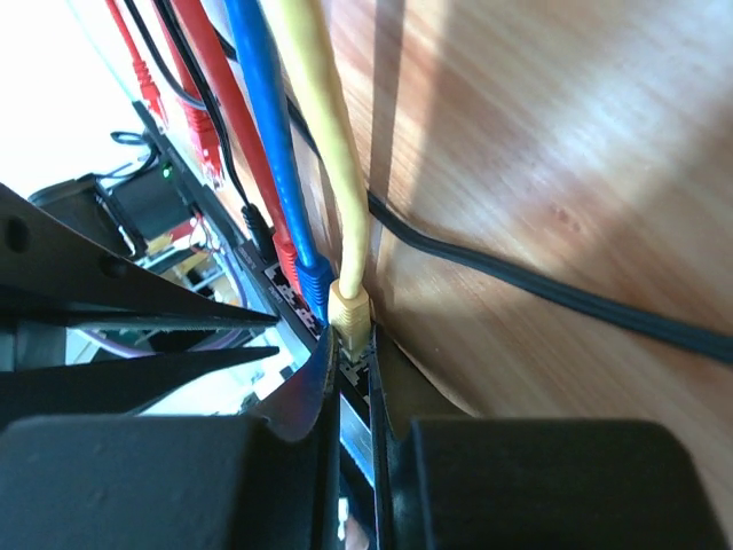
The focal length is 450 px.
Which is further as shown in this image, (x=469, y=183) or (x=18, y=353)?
(x=18, y=353)

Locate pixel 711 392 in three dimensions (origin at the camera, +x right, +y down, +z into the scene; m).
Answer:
(0.040, 0.014, 0.050)

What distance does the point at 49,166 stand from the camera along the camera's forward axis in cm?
66.6

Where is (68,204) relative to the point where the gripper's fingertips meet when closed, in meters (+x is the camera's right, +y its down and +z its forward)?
(-0.250, -0.079, 0.227)

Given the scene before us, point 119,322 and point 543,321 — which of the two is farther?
point 119,322

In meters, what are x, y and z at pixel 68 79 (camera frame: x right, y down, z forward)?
(-0.393, -0.259, 0.586)

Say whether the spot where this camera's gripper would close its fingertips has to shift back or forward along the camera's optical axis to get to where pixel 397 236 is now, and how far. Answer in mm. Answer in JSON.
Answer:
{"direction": "back", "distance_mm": 54}

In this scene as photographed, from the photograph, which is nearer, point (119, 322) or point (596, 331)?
point (596, 331)

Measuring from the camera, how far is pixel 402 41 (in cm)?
6.2

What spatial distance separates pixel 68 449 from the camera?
3.3 cm

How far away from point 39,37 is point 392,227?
0.65 metres

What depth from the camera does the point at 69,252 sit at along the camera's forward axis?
4.41 inches

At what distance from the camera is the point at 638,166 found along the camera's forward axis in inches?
1.67

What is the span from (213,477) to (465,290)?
6.6 centimetres

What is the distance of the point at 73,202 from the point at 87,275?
1.052 ft

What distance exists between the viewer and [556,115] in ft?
0.15

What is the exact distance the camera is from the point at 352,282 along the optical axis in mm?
117

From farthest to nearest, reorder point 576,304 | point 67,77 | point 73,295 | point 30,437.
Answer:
1. point 67,77
2. point 73,295
3. point 576,304
4. point 30,437

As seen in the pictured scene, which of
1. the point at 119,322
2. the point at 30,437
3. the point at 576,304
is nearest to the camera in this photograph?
the point at 30,437

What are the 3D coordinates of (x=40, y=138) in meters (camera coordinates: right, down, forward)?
(-0.460, -0.193, 0.627)

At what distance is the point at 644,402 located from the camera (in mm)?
61

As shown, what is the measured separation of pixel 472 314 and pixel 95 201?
0.41 metres

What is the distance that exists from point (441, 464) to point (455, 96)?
4.6cm

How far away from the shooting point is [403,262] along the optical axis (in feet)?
0.35

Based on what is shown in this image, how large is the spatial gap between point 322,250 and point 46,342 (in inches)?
3.42

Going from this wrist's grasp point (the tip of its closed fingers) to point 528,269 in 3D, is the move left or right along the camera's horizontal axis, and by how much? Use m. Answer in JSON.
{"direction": "right", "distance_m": 0.026}

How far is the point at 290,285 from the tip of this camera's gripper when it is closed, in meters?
0.04
